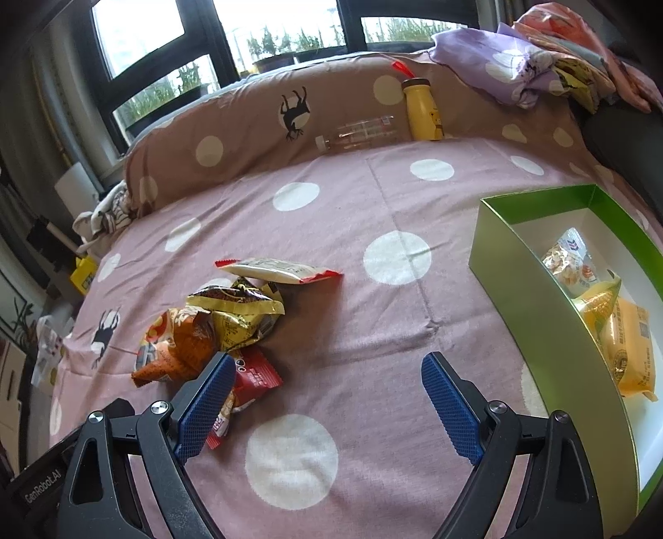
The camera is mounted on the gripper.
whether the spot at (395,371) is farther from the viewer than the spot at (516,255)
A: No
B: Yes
B
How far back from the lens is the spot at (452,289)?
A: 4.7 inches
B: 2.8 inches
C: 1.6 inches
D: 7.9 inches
D
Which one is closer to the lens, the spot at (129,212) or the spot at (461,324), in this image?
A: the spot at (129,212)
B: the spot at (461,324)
B
